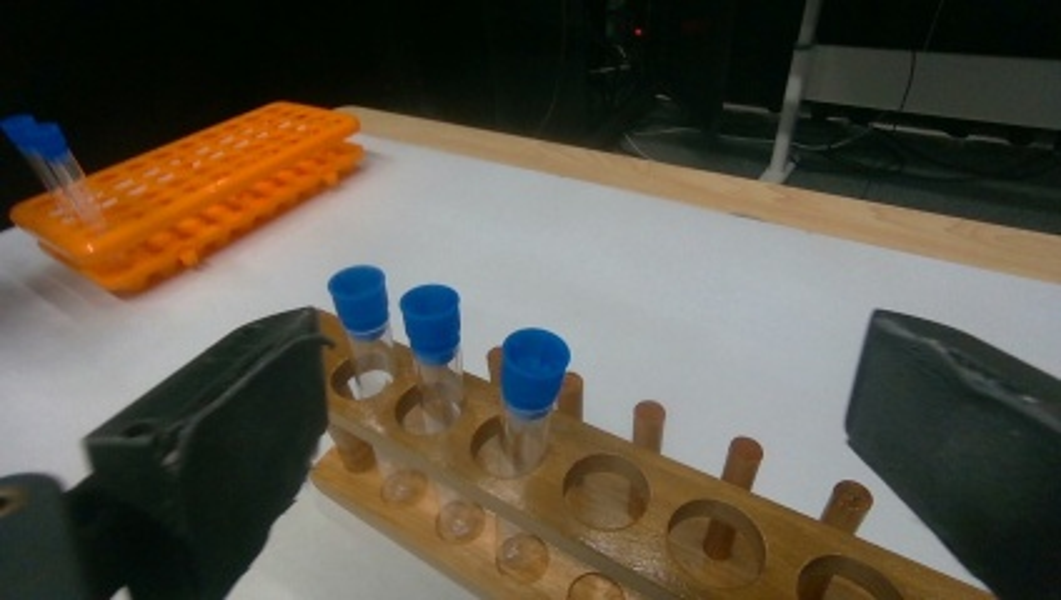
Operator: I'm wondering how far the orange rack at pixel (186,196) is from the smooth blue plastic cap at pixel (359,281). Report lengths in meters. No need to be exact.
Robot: About 0.31 m.
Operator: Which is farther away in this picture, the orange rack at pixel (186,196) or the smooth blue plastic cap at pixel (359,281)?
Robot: The orange rack.
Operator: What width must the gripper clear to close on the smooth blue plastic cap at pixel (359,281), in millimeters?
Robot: About 15 mm.
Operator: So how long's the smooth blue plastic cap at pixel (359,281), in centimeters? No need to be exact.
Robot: About 2 cm.
